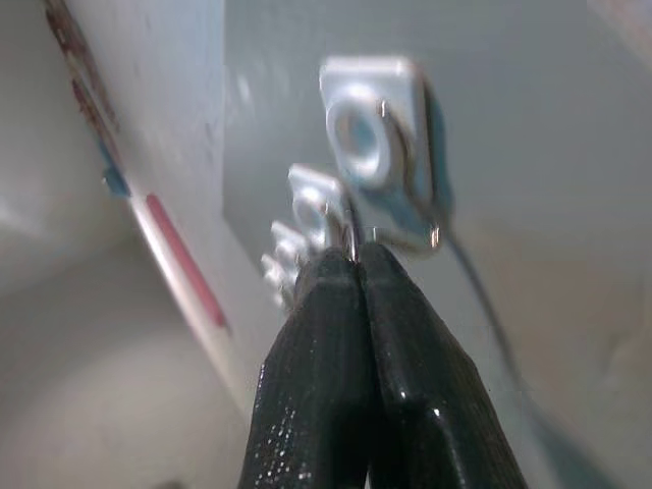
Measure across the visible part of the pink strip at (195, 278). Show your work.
True span: about 28.5 cm
Opposite edges: (148, 196), (223, 325)
Span in pixels = sqrt((223 - 148)^2 + (325 - 196)^2) = 149 px
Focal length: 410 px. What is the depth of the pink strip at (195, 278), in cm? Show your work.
Distance from the camera = focal length * true span / span in pixels = 410 * 28.5 / 149 = 78.4 cm
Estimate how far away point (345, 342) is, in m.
0.06
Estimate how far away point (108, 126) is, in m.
0.81
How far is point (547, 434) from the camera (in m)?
0.14
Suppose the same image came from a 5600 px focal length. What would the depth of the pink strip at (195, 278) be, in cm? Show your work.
Distance from the camera = focal length * true span / span in pixels = 5600 * 28.5 / 149 = 1071.1 cm
